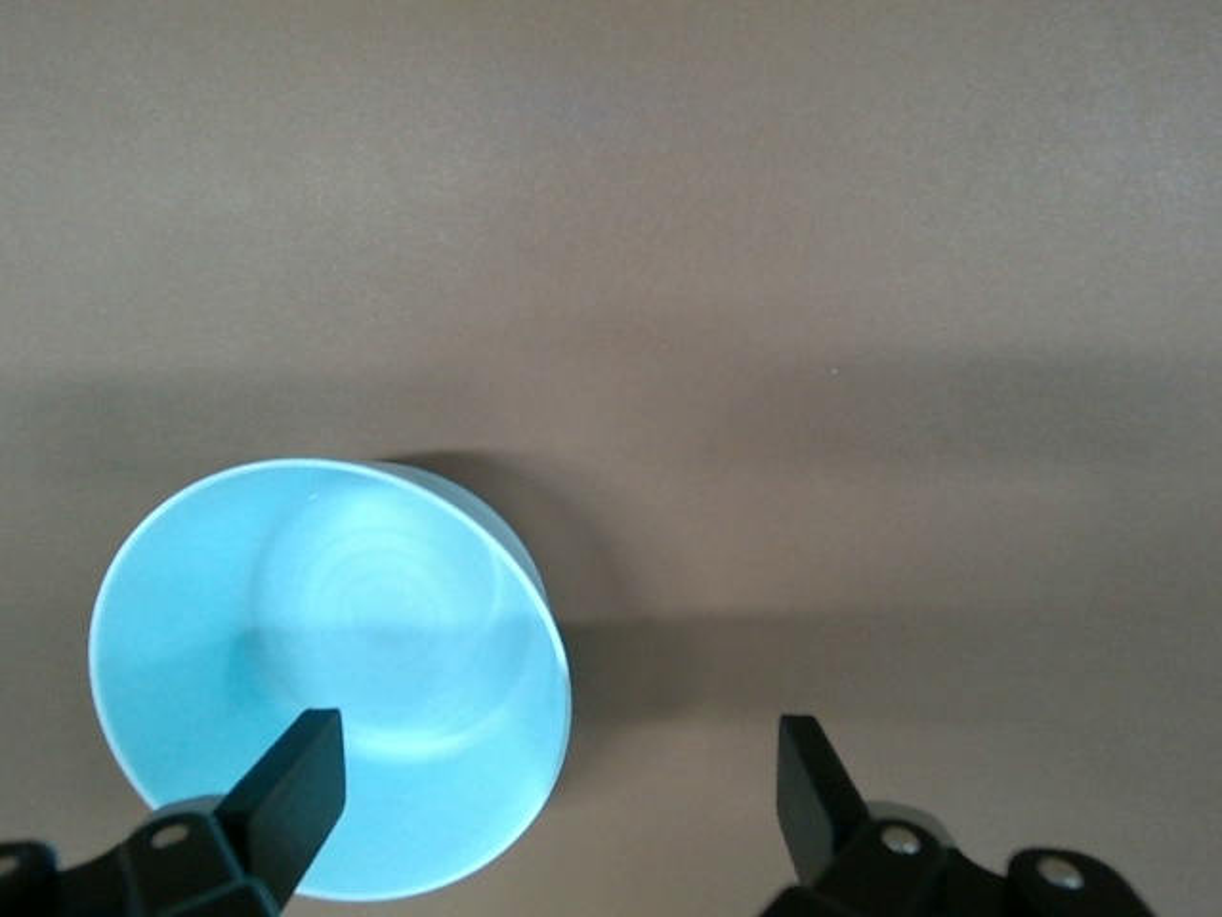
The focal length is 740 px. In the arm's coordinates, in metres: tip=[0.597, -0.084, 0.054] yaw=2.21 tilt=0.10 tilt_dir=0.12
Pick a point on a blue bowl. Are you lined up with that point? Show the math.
Blue bowl: pixel (287, 587)
Spot straight below the gripper: (571, 708)
Offset right in the image ≈ -0.088 m
Offset up in the image ≈ 0.012 m
Image right, in the arm's axes = (cos(yaw), sin(yaw)) = (cos(2.21), sin(2.21)) = (-0.597, 0.803)
Image up, in the arm's axes = (-sin(yaw), cos(yaw)) = (-0.803, -0.597)
Move = offset right × image right + offset up × image up = -0.088 × (-0.597, 0.803) + 0.012 × (-0.803, -0.597) = (0.043, -0.078) m
Target = tip + move = (0.597, -0.084) + (0.043, -0.078) = (0.640, -0.162) m
Distance to move = √(0.043² + (-0.078)²) = 0.089 m
Lined up (within 0.02 m)? 0.089 ≥ 0.02, so no
